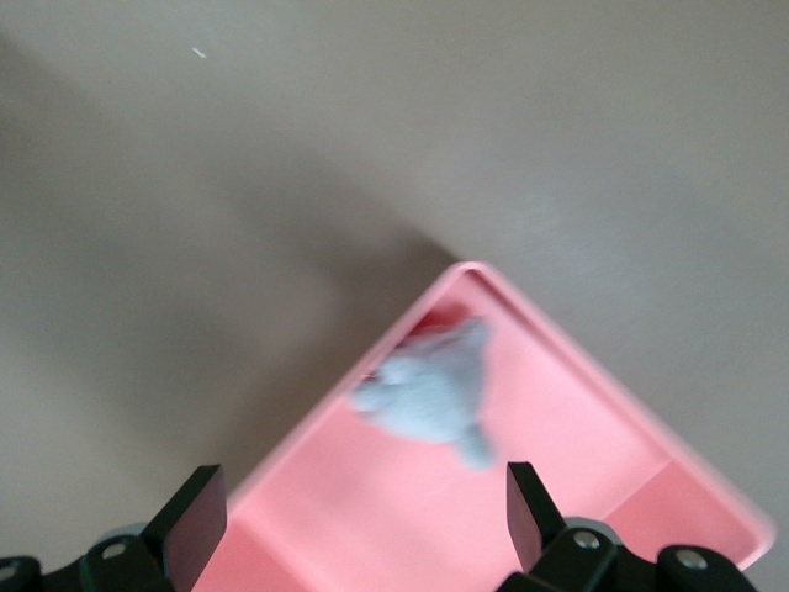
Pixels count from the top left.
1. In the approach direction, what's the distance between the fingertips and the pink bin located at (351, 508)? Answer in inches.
8.9 in.
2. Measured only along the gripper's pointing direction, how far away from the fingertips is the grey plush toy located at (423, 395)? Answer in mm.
About 137 mm, forward only.
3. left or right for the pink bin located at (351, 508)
I'm going with left.
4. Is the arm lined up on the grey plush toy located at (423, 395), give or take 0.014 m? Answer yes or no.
No
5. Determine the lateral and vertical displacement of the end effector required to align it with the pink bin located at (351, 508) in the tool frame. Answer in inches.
Shift 1.0 in to the left and 5.8 in down.
